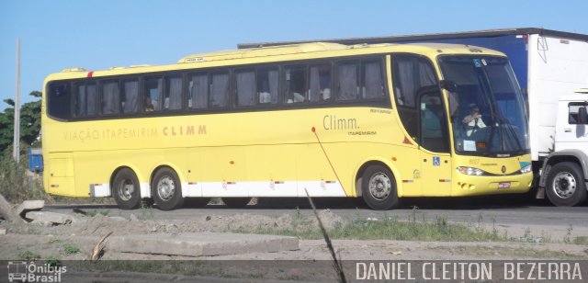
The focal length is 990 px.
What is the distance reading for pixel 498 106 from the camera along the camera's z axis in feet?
66.8

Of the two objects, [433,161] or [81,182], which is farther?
[81,182]

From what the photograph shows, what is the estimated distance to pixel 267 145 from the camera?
22641 mm

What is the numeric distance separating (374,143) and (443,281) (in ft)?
36.0

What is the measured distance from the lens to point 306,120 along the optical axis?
21875mm

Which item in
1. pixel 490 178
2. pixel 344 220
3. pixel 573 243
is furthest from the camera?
pixel 490 178

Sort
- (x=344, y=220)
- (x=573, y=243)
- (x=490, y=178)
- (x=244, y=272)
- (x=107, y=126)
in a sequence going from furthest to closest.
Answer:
(x=107, y=126) → (x=490, y=178) → (x=344, y=220) → (x=573, y=243) → (x=244, y=272)

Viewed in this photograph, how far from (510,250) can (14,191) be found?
22.1m

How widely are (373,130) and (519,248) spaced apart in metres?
8.36

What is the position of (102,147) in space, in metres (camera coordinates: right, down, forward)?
(-4.89, 0.15, 25.31)

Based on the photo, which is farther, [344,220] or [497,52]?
[497,52]

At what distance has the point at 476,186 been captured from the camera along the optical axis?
19.9m

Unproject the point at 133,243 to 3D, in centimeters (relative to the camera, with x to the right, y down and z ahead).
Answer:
(-204, 131, 1266)

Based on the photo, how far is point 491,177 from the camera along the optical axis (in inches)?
789

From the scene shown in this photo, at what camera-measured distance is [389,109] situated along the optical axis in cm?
2061

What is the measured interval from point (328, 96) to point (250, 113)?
2.15m

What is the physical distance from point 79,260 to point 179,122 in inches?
454

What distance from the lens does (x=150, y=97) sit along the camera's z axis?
81.0 feet

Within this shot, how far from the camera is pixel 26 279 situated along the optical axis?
1100 cm

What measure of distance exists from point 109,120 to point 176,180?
2.47 meters

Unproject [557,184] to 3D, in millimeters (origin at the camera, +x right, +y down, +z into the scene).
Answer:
(5814, 944, 21922)

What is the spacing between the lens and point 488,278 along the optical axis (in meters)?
10.3

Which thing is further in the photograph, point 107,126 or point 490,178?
point 107,126
